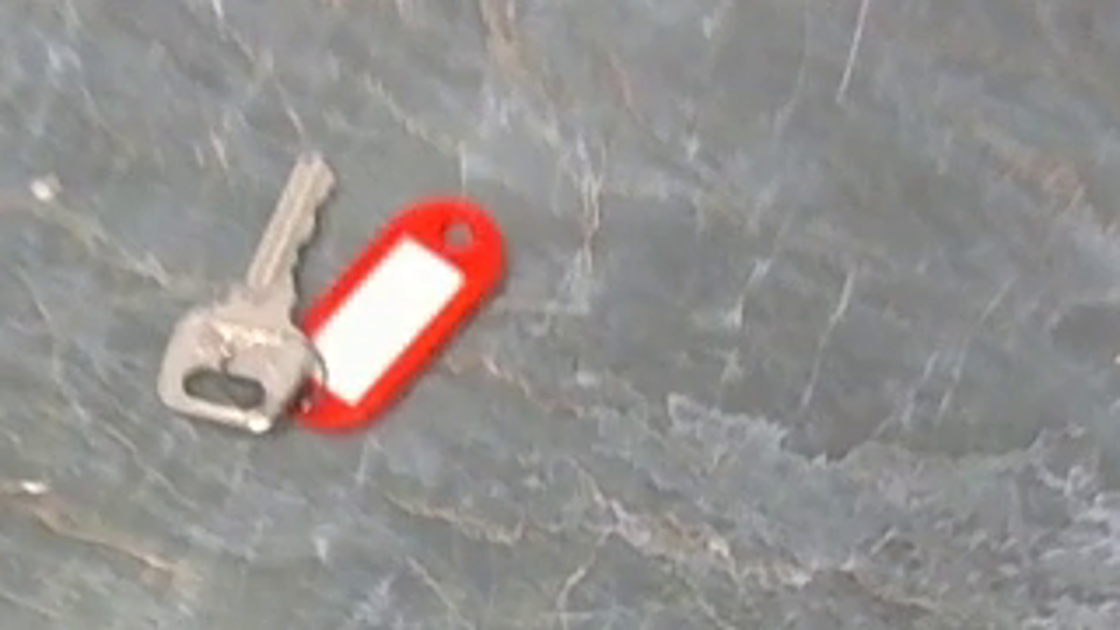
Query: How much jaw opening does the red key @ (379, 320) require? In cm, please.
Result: Approximately 2 cm.
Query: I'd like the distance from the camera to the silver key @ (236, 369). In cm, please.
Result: Approximately 26 cm.
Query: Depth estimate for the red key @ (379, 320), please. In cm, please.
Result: Approximately 26 cm.
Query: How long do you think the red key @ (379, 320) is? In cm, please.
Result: Approximately 5 cm.
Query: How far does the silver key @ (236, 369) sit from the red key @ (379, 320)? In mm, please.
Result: Approximately 26 mm.
